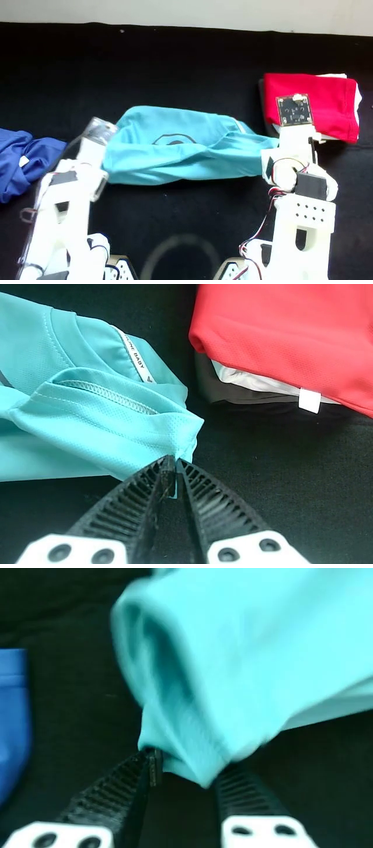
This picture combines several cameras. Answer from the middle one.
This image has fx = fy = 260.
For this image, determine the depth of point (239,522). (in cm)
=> approx. 8.8cm
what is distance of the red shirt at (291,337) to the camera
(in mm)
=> approx. 180mm
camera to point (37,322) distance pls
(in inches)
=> approx. 7.9in
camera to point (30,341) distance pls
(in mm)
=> approx. 202mm
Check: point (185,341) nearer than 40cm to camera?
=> yes
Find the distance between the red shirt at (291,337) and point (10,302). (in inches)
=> approx. 8.3in
